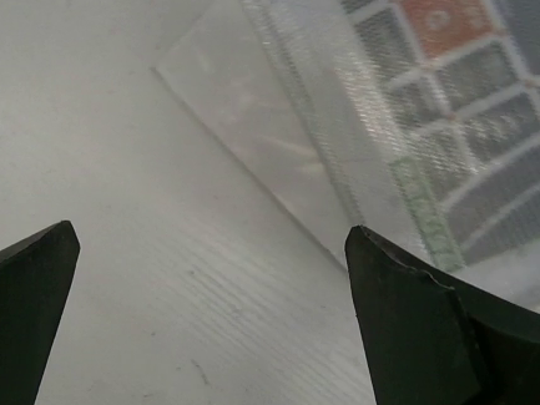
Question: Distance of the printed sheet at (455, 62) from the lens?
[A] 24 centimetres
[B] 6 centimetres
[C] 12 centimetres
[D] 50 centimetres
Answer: A

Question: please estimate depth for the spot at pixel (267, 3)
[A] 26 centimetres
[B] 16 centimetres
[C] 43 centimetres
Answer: A

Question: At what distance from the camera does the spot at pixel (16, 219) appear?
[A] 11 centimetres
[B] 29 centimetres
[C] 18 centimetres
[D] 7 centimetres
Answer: B

